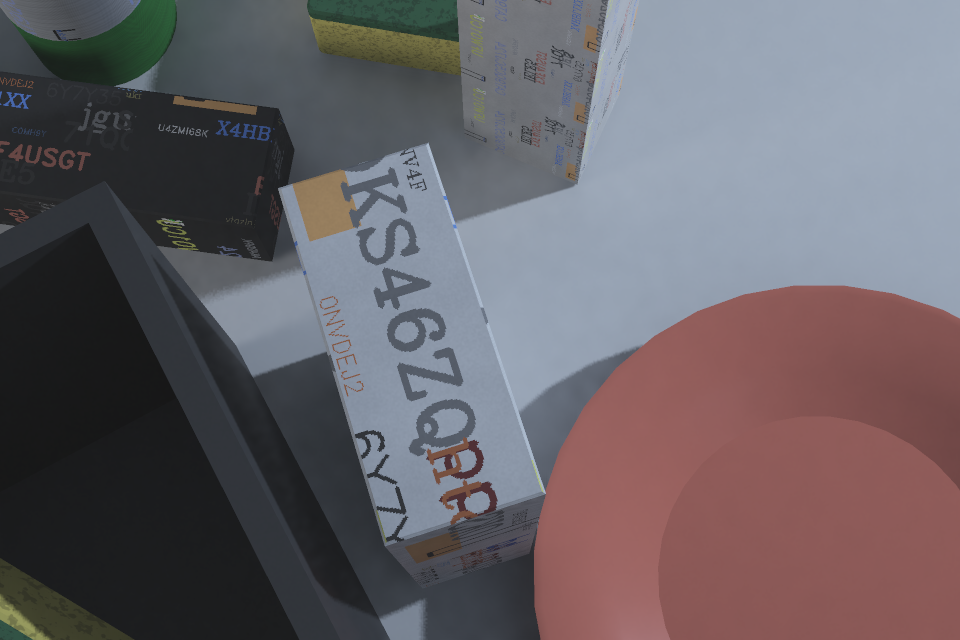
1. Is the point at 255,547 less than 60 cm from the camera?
Yes
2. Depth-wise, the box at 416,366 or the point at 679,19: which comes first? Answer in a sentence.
Between the box at 416,366 and the point at 679,19, the one closer to the camera is the box at 416,366.
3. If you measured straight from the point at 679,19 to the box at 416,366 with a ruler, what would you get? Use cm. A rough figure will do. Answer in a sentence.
Going straight from the point at 679,19 to the box at 416,366 covers 26 cm.
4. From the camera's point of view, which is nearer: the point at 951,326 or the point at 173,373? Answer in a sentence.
Between the point at 951,326 and the point at 173,373, the one closer to the camera is the point at 173,373.
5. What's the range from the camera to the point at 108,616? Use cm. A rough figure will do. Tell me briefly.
The depth of the point at 108,616 is 46 cm.
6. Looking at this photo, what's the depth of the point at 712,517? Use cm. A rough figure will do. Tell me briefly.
The point at 712,517 sits 47 cm from the camera.
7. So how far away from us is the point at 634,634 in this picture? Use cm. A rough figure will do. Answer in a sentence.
By my estimate, the point at 634,634 is 45 cm from the camera.
